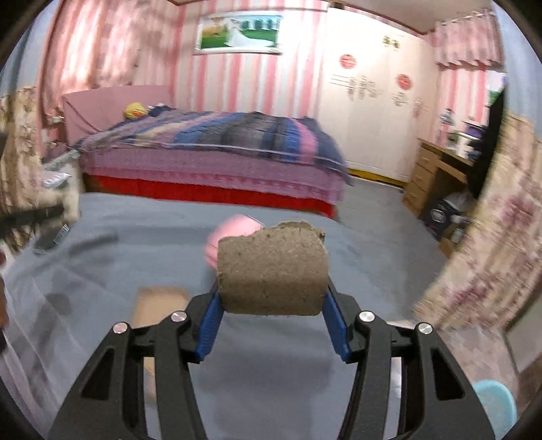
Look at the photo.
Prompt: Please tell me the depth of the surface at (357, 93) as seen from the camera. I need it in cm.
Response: 191.7 cm

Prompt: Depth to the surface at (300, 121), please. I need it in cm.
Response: 223.1 cm

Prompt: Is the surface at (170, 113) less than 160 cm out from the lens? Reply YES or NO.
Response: NO

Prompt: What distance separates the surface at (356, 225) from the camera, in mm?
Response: 1431 mm

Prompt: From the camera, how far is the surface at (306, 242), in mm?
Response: 106 mm

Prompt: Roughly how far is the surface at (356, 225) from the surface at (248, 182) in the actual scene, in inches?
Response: 32.9 in

